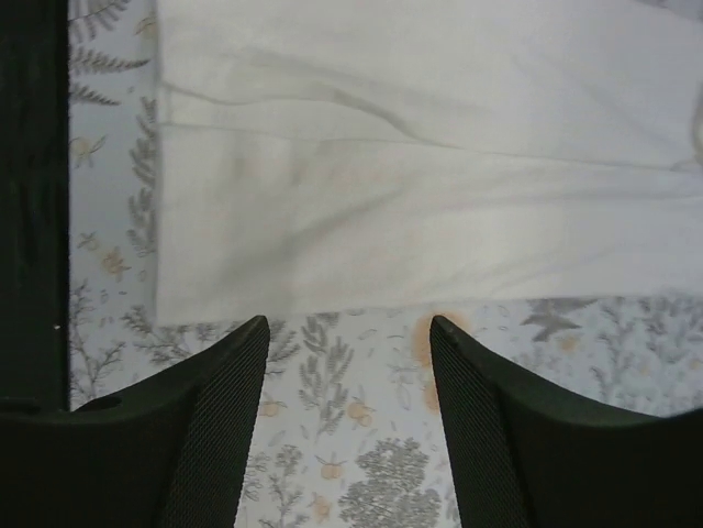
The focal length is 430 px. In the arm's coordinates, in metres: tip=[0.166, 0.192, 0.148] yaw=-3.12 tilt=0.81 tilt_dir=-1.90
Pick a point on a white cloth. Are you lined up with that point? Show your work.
White cloth: pixel (355, 145)
Spot straight below the gripper: (280, 276)
Gap right in the image: about 0.048 m
Gap up in the image: about 0.082 m
Image right, in the arm's axes = (cos(yaw), sin(yaw)) = (cos(-3.12), sin(-3.12)) = (-1.000, -0.022)
Image up, in the arm's axes = (-sin(yaw), cos(yaw)) = (0.022, -1.000)
Move = gap right * image right + gap up * image up = 0.048 * (-1.000, -0.022) + 0.082 * (0.022, -1.000) = (-0.046, -0.083) m
Goal = tip + move = (0.166, 0.192) + (-0.046, -0.083) = (0.120, 0.109) m
Length of the move = sqrt((-0.046)^2 + (-0.083)^2) = 0.095 m
Lined up (within 0.02 m)? 0.095 >= 0.02, so no
